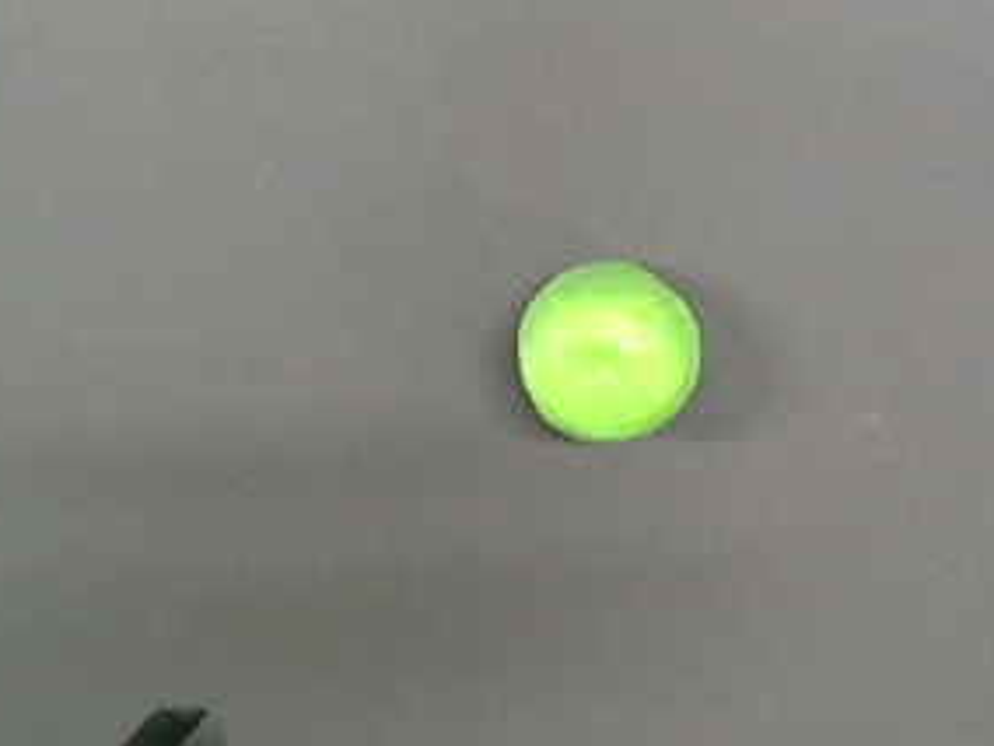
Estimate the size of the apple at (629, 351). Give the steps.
True span: about 7.4 cm
Opposite edges: (516, 351), (701, 351)
Span in pixels = 701 - 516 = 185 px
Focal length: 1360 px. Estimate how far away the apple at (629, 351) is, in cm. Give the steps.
Depth = focal length * true span / span in pixels = 1360 * 7.4 / 185 = 54.4 cm
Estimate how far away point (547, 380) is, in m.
0.535
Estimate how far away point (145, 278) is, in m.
0.590
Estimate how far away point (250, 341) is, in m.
0.594
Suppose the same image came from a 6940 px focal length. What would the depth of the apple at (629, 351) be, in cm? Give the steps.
Depth = focal length * true span / span in pixels = 6940 * 7.4 / 185 = 277.6 cm
